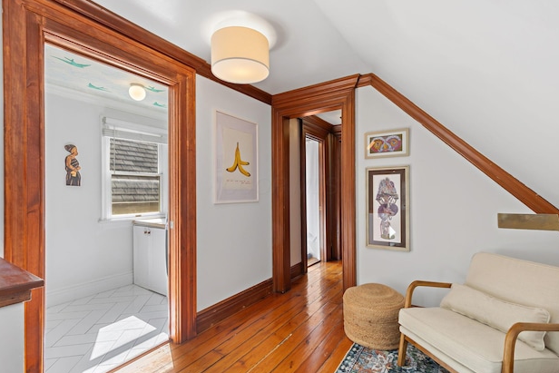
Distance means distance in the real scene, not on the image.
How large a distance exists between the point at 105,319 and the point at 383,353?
2576mm

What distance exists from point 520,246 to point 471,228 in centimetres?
34

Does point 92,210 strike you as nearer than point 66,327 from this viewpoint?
No

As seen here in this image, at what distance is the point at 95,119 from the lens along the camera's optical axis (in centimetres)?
329

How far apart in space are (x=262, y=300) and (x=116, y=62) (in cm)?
268

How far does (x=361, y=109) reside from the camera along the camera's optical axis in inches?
110

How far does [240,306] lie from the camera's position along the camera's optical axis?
9.16 ft

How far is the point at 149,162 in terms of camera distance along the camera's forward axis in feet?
12.8

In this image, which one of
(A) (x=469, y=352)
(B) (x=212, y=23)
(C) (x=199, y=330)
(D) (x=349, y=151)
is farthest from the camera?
(D) (x=349, y=151)

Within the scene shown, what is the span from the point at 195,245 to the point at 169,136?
0.97 m

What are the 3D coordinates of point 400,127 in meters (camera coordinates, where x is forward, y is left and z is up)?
(2.60, -1.19, 0.58)

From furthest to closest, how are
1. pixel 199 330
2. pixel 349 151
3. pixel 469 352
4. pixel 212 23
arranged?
pixel 349 151 → pixel 199 330 → pixel 212 23 → pixel 469 352

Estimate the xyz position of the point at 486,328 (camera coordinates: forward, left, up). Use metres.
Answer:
(1.58, -1.24, -0.86)

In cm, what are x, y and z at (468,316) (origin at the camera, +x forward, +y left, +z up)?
(173, -124, -85)

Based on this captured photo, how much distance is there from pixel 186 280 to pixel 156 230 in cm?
130

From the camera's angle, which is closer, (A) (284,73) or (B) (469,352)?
(B) (469,352)

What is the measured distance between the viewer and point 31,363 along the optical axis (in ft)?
4.66

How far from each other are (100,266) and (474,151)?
13.8 feet

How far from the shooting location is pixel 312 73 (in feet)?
8.82

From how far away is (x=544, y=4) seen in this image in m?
0.86

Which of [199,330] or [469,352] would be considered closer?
[469,352]

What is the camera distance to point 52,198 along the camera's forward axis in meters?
2.92

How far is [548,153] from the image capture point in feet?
5.00
